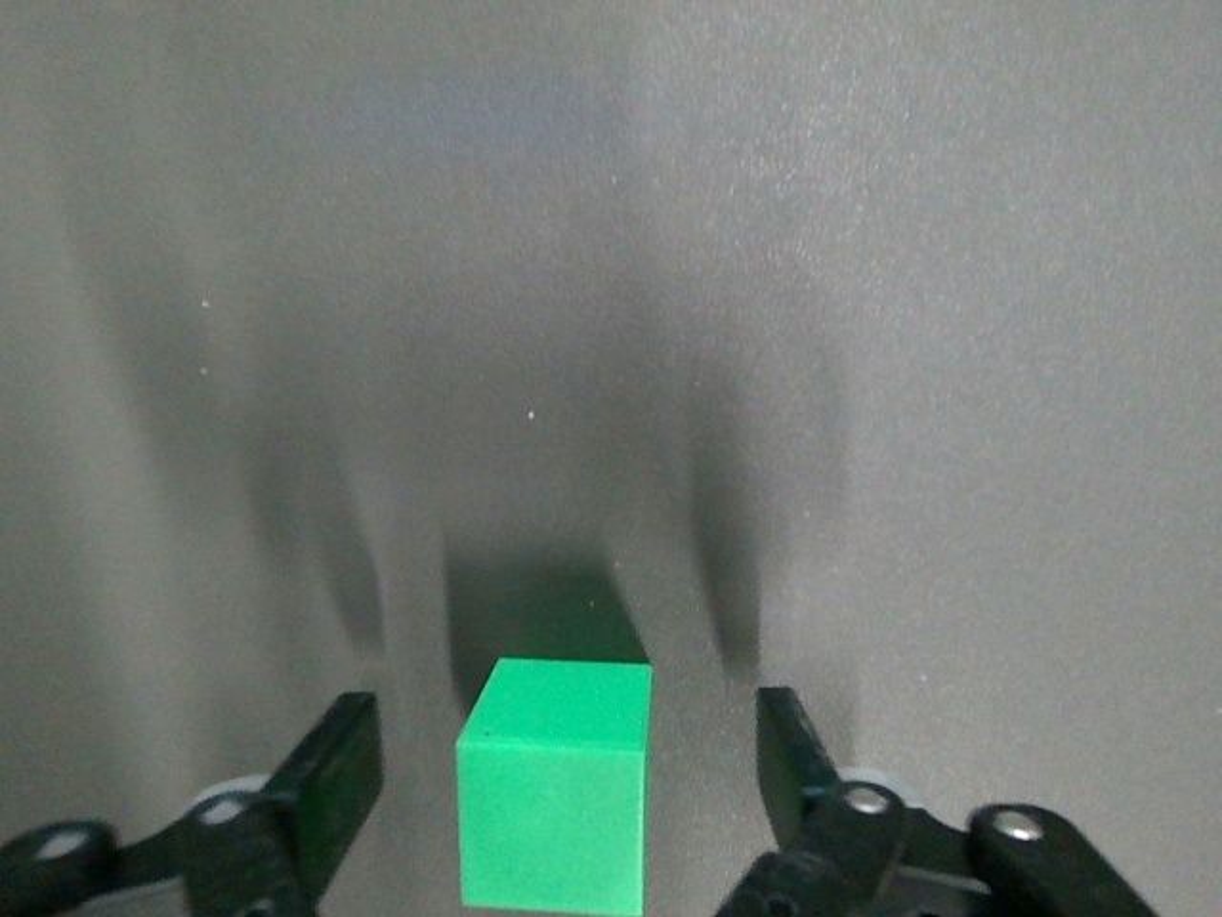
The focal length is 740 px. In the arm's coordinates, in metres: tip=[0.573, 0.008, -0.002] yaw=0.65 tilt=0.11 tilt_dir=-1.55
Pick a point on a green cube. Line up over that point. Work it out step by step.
Green cube: pixel (554, 744)
Where the gripper would land: (570, 746)
Gap right in the picture ≈ 0.001 m
Gap up in the picture ≈ 0.017 m
Picture right, in the arm's axes = (cos(yaw), sin(yaw)) = (cos(0.65), sin(0.65)) = (0.796, 0.605)
Picture up, in the arm's axes = (-sin(yaw), cos(yaw)) = (-0.605, 0.796)
Move = gap right × picture right + gap up × picture up = 0.001 × (0.796, 0.605) + 0.017 × (-0.605, 0.796) = (-0.009, 0.014) m
Goal = tip + move = (0.573, 0.008) + (-0.009, 0.014) = (0.564, 0.022) m
Length of the move = √((-0.009)² + 0.014²) = 0.017 m
Lined up before the move (within 0.02 m)? 0.017 < 0.02, so yes
